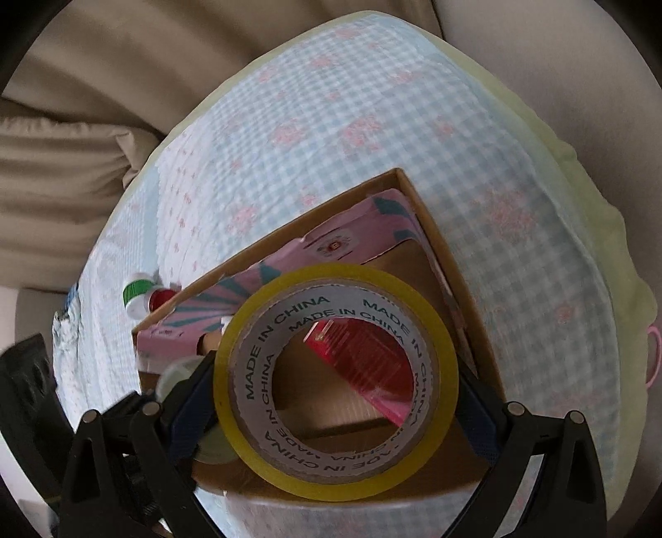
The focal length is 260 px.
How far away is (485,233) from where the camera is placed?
7.13 inches

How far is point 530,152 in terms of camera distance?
0.160 meters

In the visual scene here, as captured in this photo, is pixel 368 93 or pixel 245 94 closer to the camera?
pixel 368 93

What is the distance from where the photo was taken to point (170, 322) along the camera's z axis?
0.216m

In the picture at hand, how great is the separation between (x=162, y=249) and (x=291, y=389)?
34.6cm

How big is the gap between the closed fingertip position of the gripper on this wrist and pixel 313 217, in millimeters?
75

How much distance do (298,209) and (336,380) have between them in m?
0.176

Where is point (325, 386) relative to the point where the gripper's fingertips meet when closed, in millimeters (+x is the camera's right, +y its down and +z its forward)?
(-6, 60, 94)

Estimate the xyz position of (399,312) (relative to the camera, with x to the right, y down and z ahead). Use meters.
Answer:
(0.026, 0.011, 0.092)

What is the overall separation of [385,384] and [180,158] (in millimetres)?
527

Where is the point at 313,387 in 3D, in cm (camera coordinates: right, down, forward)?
(-1.7, 10.0, 22.8)

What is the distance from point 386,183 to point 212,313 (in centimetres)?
19.8

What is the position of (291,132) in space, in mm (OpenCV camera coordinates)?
(-51, -193, 283)

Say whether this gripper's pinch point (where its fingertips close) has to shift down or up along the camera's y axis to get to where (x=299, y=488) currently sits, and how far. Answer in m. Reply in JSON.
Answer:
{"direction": "down", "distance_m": 0.037}

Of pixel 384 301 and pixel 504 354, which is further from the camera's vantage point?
pixel 504 354

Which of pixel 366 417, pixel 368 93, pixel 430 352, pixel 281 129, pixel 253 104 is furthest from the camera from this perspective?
pixel 253 104

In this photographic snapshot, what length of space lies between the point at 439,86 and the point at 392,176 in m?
0.206

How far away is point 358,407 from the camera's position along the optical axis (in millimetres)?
208

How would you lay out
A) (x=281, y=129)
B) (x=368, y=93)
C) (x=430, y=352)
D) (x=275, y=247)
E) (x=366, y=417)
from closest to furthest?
(x=430, y=352)
(x=275, y=247)
(x=366, y=417)
(x=368, y=93)
(x=281, y=129)

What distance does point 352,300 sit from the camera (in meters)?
0.101

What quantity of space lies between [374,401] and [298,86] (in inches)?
15.99

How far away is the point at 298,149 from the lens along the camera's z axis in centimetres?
27.3

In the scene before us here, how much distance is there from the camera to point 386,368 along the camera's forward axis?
0.535 feet

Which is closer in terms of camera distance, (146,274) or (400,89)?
(400,89)

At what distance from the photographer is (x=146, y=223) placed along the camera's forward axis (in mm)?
434

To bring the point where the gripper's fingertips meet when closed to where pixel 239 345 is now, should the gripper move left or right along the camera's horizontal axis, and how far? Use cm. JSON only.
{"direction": "left", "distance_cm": 3.7}

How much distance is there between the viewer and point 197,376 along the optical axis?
0.084m
